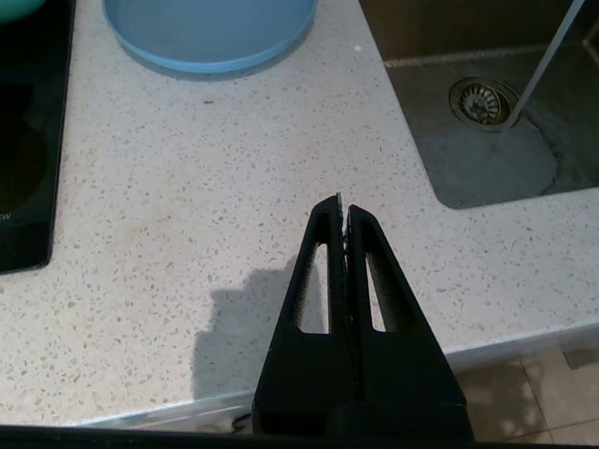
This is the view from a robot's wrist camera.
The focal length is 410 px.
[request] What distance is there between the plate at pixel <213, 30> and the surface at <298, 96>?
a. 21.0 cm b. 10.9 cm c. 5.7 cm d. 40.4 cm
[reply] b
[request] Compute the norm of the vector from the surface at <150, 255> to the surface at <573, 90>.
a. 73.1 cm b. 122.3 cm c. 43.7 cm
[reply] a
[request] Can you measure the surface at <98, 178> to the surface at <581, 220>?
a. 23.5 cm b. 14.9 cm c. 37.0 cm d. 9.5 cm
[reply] c
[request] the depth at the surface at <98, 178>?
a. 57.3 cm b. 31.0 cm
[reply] b
